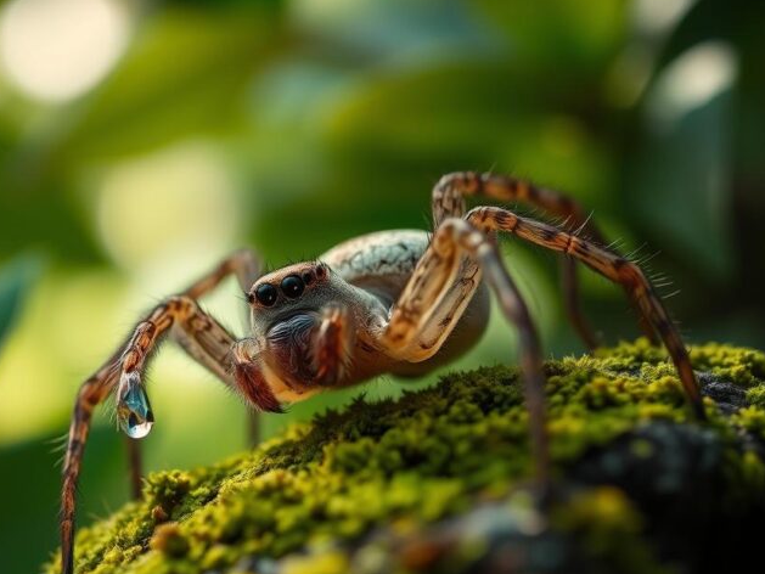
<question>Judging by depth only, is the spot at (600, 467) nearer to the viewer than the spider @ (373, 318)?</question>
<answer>yes</answer>
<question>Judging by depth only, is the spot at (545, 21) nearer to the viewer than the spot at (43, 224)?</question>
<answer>yes</answer>
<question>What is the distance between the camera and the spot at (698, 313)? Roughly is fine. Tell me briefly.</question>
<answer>The distance between the lens and the spot at (698, 313) is 17 cm.</answer>
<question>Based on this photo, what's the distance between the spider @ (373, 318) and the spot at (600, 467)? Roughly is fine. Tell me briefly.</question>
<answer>The 3D distance between the spider @ (373, 318) and the spot at (600, 467) comes to 3 cm.</answer>
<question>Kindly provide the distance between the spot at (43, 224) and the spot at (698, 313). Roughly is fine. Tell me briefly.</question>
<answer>The straight-line distance between the spot at (43, 224) and the spot at (698, 313) is 8 cm.</answer>
